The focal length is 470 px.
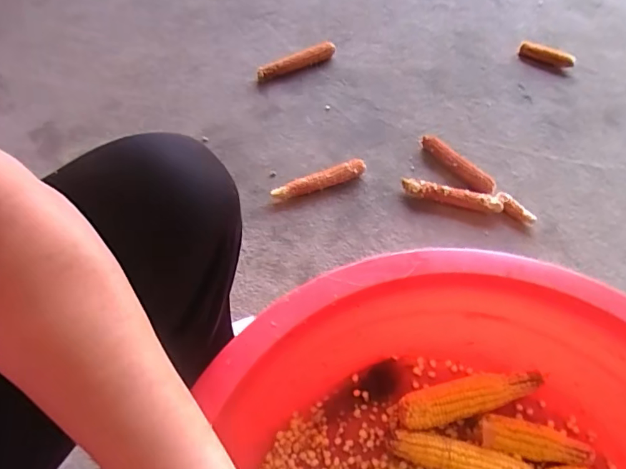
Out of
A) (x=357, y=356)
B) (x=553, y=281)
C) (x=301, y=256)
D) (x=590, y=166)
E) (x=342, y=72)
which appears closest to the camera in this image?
(x=553, y=281)

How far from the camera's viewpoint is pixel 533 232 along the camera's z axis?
835 millimetres

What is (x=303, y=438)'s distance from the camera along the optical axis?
635 millimetres

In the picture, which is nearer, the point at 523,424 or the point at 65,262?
the point at 65,262

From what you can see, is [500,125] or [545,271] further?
[500,125]

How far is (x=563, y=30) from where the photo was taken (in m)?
1.157

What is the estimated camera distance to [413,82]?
1.027m

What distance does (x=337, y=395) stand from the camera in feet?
2.155

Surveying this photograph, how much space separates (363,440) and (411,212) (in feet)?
1.323

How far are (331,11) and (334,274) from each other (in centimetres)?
79.3

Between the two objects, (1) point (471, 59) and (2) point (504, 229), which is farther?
(1) point (471, 59)

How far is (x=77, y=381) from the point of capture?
0.238 meters

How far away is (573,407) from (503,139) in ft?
1.709

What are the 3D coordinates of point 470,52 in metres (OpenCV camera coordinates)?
(0.363, -0.421, 1.090)

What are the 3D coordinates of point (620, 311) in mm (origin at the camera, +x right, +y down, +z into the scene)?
(366, 92, 563)

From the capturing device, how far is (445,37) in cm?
110.0

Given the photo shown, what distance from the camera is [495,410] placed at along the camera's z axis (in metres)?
0.650

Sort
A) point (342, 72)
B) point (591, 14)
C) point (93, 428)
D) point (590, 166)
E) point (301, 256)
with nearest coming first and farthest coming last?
point (93, 428)
point (301, 256)
point (590, 166)
point (342, 72)
point (591, 14)

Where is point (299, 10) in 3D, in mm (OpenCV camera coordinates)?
(-31, -536, 1132)

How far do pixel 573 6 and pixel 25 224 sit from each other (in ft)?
4.570

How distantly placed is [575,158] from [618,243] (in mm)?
195

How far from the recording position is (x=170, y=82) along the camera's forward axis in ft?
3.177

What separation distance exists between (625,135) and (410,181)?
48.1cm
